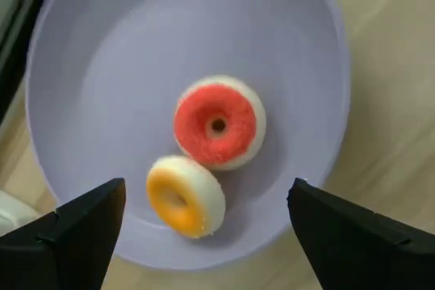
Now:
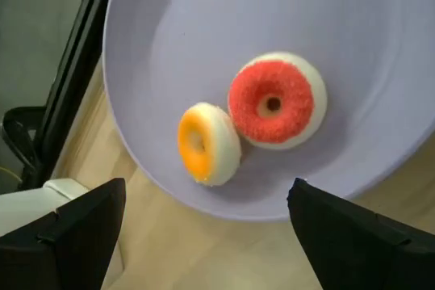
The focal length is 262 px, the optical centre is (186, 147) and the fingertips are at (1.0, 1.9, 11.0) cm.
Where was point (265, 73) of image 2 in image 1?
[204, 98]
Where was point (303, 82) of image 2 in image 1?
[241, 98]
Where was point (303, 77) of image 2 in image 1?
[239, 94]
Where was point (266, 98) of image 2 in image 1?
[211, 121]
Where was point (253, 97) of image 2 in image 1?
[198, 123]
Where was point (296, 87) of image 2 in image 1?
[236, 104]
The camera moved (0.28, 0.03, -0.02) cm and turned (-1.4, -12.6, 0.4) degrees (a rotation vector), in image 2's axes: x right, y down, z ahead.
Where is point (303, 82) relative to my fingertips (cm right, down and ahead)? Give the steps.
In image 1: (241, 98)
Lens distortion: small
Without the rotation = (241, 98) rotated by (1.4, 12.6, -0.4) degrees = (305, 87)
Parallax in y = 87 − 82 = 5 px, too small to triangulate
Depth ≈ 11.9 cm
Right of the camera = (x − centre x) × depth / focal length = (303 − 186) × 11.9 / 262 = 5.3 cm
Down from the camera = (y − centre y) × depth / focal length = (82 − 147) × 11.9 / 262 = -3.0 cm
From the fingertips = (right, down, depth) − fingertips = (5.3, -3.0, 11.9) − (1.0, 1.9, 11.0) = (4.3, -4.9, 0.9) cm
Between the fingers? no
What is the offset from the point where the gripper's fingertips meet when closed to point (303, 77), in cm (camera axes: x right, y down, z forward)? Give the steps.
In image 1: (239, 94)
Lens distortion: small
Without the rotation = (239, 94) rotated by (1.4, 12.6, -0.4) degrees = (303, 83)
Parallax in y = 83 − 77 = 6 px, too small to triangulate
Depth ≈ 11.9 cm
Right of the camera = (x − centre x) × depth / focal length = (303 − 186) × 11.9 / 262 = 5.3 cm
Down from the camera = (y − centre y) × depth / focal length = (77 − 147) × 11.9 / 262 = -3.2 cm
From the fingertips = (right, down, depth) − fingertips = (5.3, -3.2, 11.9) − (1.0, 1.9, 11.0) = (4.3, -5.1, 0.9) cm
Between the fingers? no
